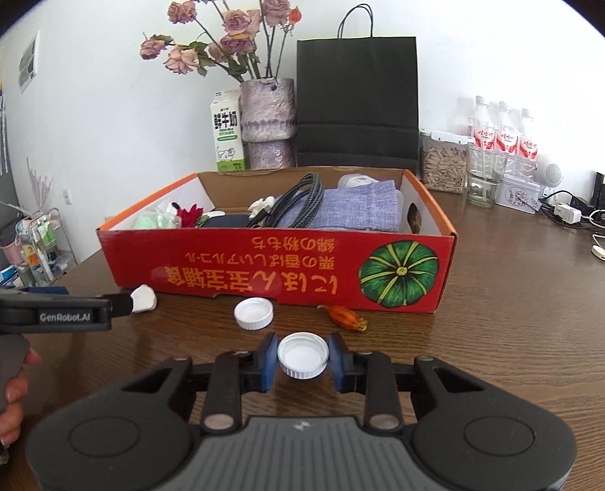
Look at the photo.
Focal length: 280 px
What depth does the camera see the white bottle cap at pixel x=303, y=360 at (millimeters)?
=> 125 millimeters
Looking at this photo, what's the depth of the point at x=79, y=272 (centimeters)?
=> 30.9 centimeters
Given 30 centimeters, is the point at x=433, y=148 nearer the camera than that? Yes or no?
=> No
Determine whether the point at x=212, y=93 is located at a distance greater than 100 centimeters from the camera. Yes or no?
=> No
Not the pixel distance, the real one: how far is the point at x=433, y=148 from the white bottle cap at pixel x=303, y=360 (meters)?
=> 0.524 meters
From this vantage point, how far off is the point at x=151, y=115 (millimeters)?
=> 732 millimeters
